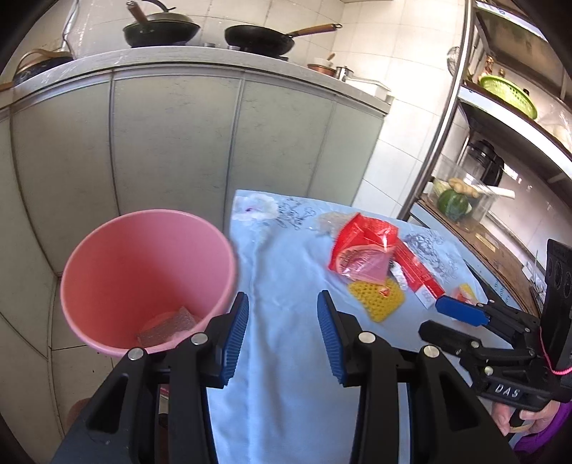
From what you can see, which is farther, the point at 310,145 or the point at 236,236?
the point at 310,145

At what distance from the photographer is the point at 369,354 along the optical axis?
0.223 ft

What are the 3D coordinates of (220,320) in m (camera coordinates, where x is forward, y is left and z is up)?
(0.092, 0.029, -0.035)

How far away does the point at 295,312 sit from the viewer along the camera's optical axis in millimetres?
227

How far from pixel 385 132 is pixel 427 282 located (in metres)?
0.967

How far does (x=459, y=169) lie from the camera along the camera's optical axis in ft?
1.394

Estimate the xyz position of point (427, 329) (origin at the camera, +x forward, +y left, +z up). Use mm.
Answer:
(132, -108, -66)

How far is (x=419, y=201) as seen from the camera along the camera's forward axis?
0.549m

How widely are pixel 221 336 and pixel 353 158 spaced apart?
109.7 cm

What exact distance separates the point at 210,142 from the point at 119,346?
60.7cm

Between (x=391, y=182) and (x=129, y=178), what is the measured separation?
1140mm

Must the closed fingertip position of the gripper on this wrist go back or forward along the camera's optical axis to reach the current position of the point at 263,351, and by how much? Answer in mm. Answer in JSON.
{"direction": "forward", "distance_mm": 48}

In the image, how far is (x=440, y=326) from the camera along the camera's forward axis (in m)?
0.125

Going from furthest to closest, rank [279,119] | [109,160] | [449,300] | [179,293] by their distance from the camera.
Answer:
[279,119]
[109,160]
[179,293]
[449,300]

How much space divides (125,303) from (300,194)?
0.841 metres

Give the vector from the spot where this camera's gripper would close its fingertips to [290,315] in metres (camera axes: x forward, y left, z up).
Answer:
(0.093, -0.007, -0.042)

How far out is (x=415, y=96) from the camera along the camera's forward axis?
2.436 feet

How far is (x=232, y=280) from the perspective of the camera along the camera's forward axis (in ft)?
0.724

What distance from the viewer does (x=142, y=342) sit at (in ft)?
1.070

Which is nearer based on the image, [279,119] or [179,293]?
[179,293]

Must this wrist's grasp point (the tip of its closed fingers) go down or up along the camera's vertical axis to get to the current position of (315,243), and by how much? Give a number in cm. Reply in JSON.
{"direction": "up", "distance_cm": 3.4}

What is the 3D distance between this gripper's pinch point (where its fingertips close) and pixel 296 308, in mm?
108

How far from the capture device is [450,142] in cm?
68.1

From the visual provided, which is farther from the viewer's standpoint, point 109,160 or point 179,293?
point 109,160

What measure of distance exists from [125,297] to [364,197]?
119.5cm

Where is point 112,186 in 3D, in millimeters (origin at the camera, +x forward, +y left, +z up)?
(511, 528, 174)

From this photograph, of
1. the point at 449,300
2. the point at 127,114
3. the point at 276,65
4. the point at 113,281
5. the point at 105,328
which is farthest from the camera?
the point at 276,65
